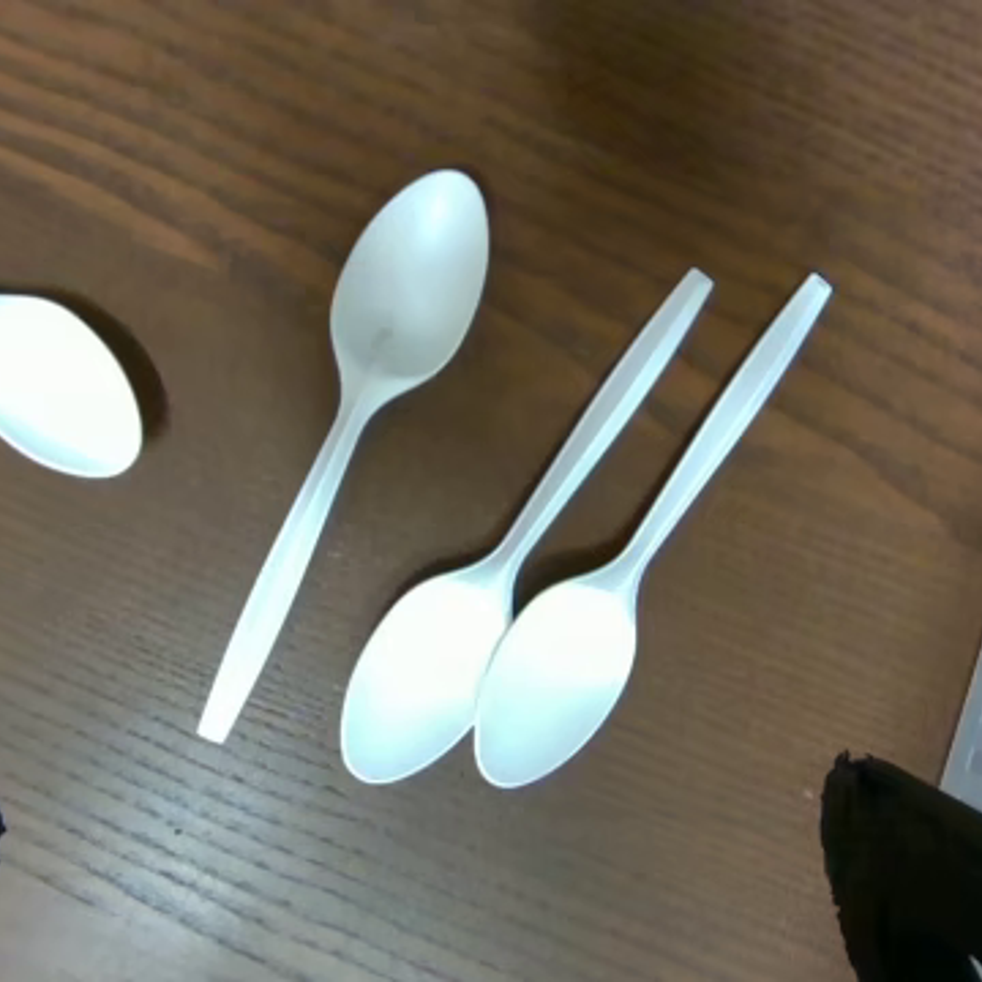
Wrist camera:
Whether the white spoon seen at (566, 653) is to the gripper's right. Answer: yes
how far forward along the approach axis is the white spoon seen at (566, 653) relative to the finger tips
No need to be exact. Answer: about 0.13 m
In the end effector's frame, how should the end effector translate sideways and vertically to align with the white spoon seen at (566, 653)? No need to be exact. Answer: 0.05 m right / 0.07 m down
